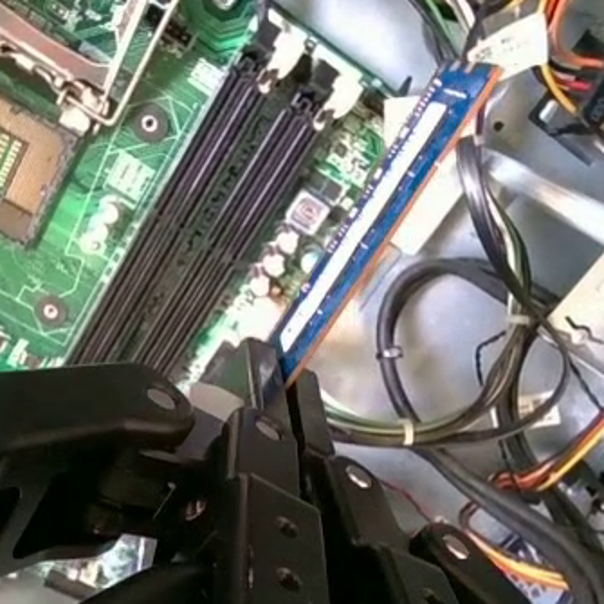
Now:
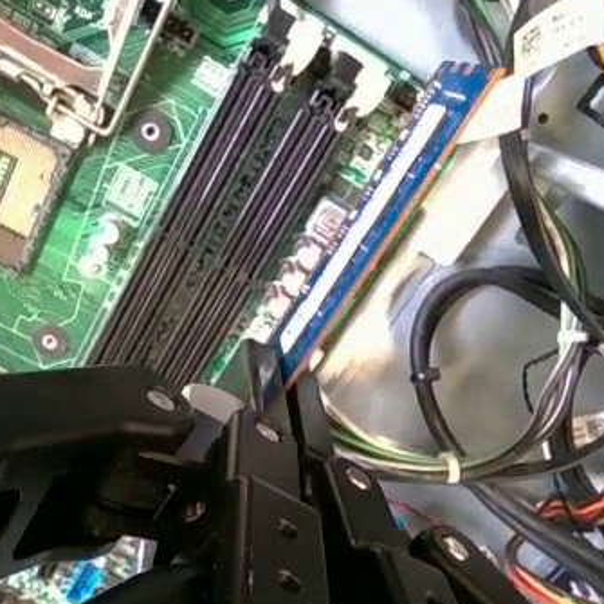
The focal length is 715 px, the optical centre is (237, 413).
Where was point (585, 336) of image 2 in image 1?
[527, 319]
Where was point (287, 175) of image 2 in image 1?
[270, 168]
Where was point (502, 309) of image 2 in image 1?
[459, 296]
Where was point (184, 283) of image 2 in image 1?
[175, 262]
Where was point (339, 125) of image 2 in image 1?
[317, 125]
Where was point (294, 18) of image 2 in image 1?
[280, 29]
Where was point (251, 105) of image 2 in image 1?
[240, 104]
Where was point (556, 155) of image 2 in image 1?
[506, 160]
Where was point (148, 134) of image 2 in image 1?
[147, 125]
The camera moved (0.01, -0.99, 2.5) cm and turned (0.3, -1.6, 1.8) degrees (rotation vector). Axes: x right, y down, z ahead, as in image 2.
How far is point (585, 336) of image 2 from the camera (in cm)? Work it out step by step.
Same point in image 1: (527, 319)
Lens distortion: small
With the camera's turn undone = (527, 319) rotated by (-0.3, 1.6, -1.8) degrees = (547, 312)
Shift in x = 547 - 585 = -38 px
Pixels from centre = 547 - 237 = 310 px
Depth = (focal length * move right - pixels from centre * move ahead) / shift = (715 * 0.01 - 310 * 2.5) / (-38) = (7.15 - 775) / (-38) = -767.85 / (-38) = 20.2 cm
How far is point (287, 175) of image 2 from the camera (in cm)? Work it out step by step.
Same point in image 1: (270, 168)
Lens distortion: small
With the camera's turn undone = (270, 168) rotated by (-0.3, 1.6, -1.8) degrees = (282, 171)
Shift in x = 282 - 287 = -5 px, too small to triangulate
Depth ~ 20.6 cm
